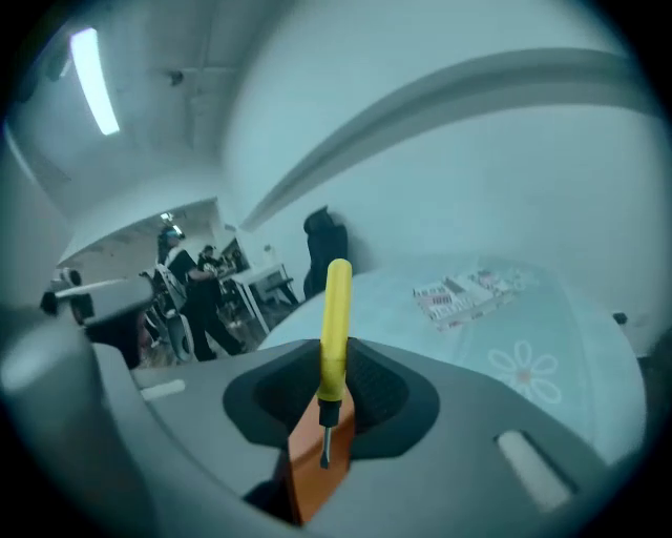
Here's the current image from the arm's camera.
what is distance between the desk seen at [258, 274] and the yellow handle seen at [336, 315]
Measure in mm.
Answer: Roughly 1942 mm.
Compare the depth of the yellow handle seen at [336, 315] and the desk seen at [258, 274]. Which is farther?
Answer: The desk.
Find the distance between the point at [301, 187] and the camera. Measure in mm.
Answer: Roughly 1224 mm.
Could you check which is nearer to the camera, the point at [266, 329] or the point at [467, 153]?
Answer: The point at [467, 153].
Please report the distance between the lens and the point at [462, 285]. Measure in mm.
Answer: Roughly 379 mm.
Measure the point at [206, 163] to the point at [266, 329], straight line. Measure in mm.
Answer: Roughly 2944 mm.
